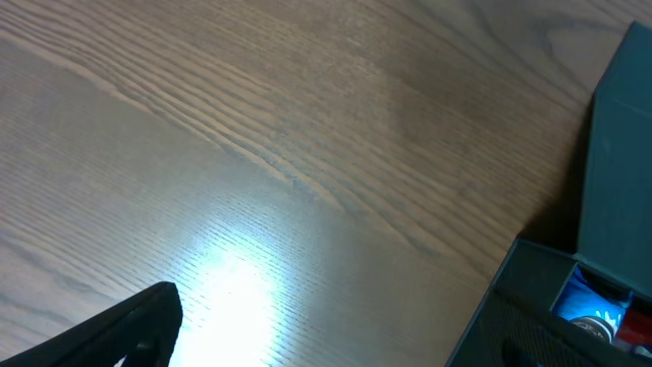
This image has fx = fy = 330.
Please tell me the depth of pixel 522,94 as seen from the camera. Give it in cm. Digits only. 33
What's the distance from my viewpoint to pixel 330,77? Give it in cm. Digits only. 33
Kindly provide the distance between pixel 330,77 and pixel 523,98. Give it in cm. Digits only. 19
